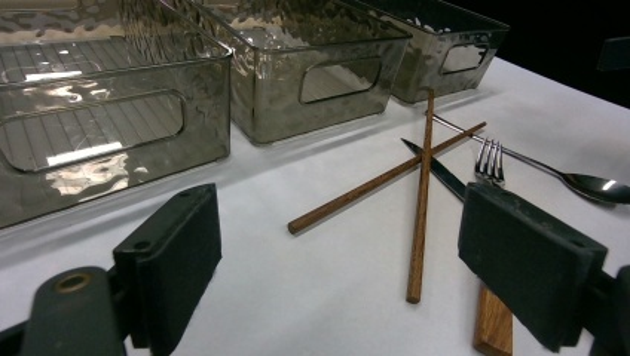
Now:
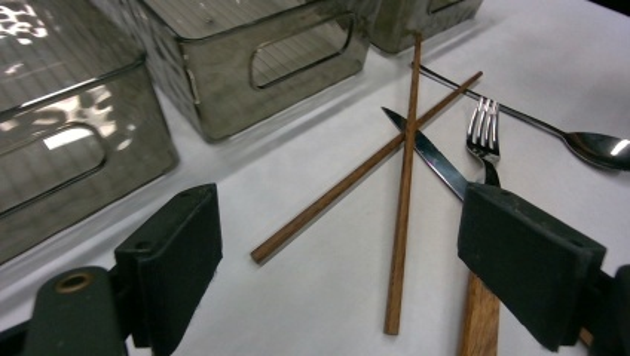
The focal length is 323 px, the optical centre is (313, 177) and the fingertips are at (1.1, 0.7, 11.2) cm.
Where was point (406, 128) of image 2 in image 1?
[422, 151]
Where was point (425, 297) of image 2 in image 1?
[443, 278]
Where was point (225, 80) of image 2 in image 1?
[280, 90]
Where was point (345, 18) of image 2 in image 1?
[375, 61]
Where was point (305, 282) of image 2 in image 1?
[335, 253]
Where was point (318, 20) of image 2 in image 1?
[356, 57]
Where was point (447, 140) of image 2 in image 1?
[458, 167]
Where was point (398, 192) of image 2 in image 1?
[416, 197]
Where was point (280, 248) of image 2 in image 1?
[313, 225]
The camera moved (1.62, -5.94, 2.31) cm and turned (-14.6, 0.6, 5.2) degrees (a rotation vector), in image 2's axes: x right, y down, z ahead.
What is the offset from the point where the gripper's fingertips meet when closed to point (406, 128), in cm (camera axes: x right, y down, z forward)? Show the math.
Match in image 1: (422, 151)
Lens distortion: small
Without the rotation = (422, 151) rotated by (14.6, -0.6, -5.2) degrees = (418, 54)
Shift in y = 54 - 128 = -74 px
Pixels from centre = 54 - 177 = -123 px
Depth = (focal length * move down - pixels from centre * move ahead) / shift = (323 * (-5.94) - (-123) * 2.31) / (-74) = (-1918.62 - (-284.13)) / (-74) = -1634.49 / (-74) = 22.1 cm
Right of the camera = (x - centre x) * depth / focal length = (406 - 313) * 22.1 / 323 = 6.4 cm
Down from the camera = (y - centre y) * depth / focal length = (128 - 177) * 22.1 / 323 = -3.4 cm
From the fingertips = (right, down, depth) - fingertips = (6.4, -3.4, 22.1) - (1.1, 0.7, 11.2) = (5.3, -4.1, 10.9) cm
Is that point where the fingertips would close? no
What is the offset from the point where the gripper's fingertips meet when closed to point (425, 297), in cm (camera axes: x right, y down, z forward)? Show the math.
Match in image 1: (443, 278)
Lens distortion: small
Without the rotation = (443, 278) rotated by (14.6, -0.6, -5.2) degrees = (439, 181)
Shift in y = 181 - 297 = -116 px
Pixels from centre = 181 - 177 = 4 px
Depth = (focal length * move down - pixels from centre * move ahead) / shift = (323 * (-5.94) - 4 * 2.31) / (-116) = (-1918.62 - 9.24) / (-116) = -1927.86 / (-116) = 16.6 cm
Right of the camera = (x - centre x) * depth / focal length = (425 - 313) * 16.6 / 323 = 5.8 cm
Down from the camera = (y - centre y) * depth / focal length = (297 - 177) * 16.6 / 323 = 6.2 cm
From the fingertips = (right, down, depth) - fingertips = (5.8, 6.2, 16.6) - (1.1, 0.7, 11.2) = (4.7, 5.5, 5.4) cm
Is that point where the fingertips would close? no
